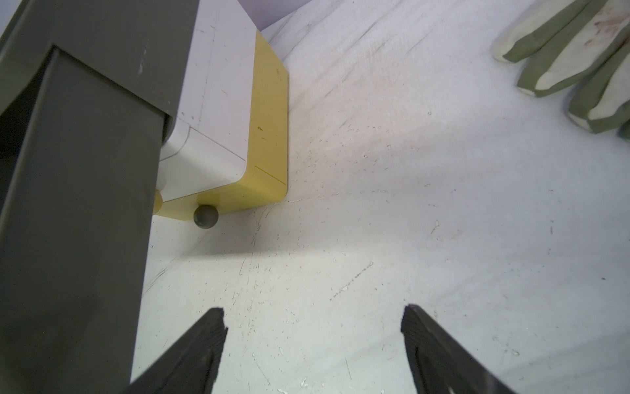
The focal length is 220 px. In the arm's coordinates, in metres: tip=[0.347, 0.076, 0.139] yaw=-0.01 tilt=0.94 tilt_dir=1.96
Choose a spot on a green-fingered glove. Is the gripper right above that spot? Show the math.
Green-fingered glove: pixel (541, 77)
Going straight down, the gripper lands at: (377, 302)
Offset right in the picture ~ 0.151 m
Offset up in the picture ~ 0.161 m
Picture right, in the arm's axes = (cos(yaw), sin(yaw)) = (cos(-0.01), sin(-0.01)) = (1.000, -0.010)
Picture up, in the arm's axes = (-sin(yaw), cos(yaw)) = (0.010, 1.000)
Move = offset right * picture right + offset up * picture up = 0.151 * (1.000, -0.010) + 0.161 * (0.010, 1.000) = (0.153, 0.159) m
Target = tip + move = (0.347, 0.076) + (0.153, 0.159) = (0.500, 0.235) m
Length of the move = sqrt(0.153**2 + 0.159**2) = 0.221 m
Lined up (within 0.02 m)? 0.221 >= 0.02, so no
